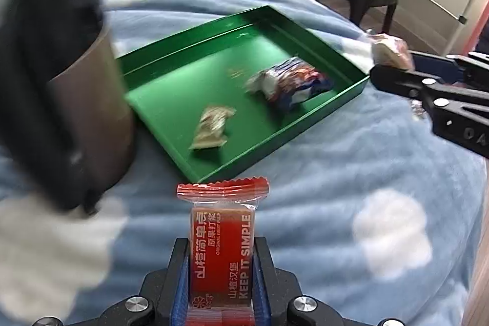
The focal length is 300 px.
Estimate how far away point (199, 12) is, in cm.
47.5
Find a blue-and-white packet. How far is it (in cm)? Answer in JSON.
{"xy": [287, 80], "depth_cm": 33.8}
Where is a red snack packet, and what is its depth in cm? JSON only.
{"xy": [222, 232], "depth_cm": 10.6}
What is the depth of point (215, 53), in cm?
41.9
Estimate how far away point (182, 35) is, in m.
0.40
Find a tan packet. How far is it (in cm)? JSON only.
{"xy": [211, 129], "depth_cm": 31.5}
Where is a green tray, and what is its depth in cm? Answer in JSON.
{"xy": [176, 85], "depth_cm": 38.0}
